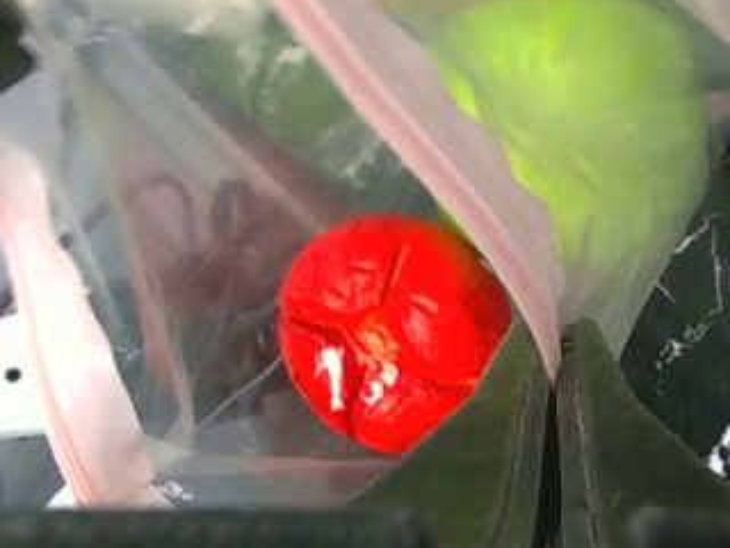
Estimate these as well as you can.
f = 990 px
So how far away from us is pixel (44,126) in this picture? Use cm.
It's roughly 18.7 centimetres from the lens.
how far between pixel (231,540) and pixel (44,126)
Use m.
Estimated: 0.163 metres.
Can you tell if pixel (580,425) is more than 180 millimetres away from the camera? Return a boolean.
false
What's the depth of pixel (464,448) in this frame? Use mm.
Maybe 93 millimetres.
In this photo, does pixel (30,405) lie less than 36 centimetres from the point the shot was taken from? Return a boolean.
false
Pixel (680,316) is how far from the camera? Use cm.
Somewhere near 43.0 centimetres.
